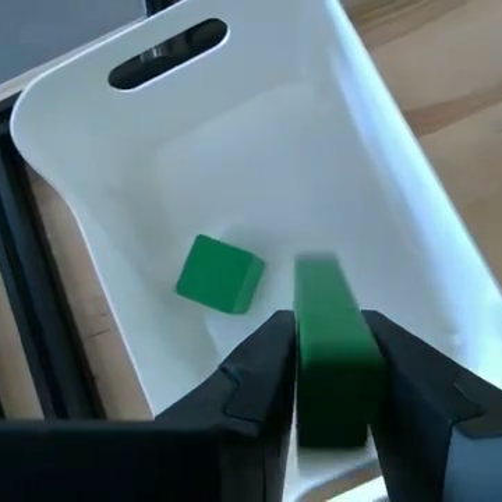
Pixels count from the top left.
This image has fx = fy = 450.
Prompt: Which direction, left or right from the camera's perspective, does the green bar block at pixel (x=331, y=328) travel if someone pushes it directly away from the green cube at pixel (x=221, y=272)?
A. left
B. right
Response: B.

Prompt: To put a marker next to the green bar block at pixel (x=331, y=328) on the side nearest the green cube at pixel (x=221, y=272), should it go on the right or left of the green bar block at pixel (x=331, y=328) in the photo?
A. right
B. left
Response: B.

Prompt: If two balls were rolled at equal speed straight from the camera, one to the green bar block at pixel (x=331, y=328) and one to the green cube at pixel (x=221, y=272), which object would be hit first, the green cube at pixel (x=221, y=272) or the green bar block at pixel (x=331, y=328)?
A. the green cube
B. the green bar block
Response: B.

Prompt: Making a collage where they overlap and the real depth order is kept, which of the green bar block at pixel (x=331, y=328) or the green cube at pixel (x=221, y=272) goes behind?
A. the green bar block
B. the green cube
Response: B.

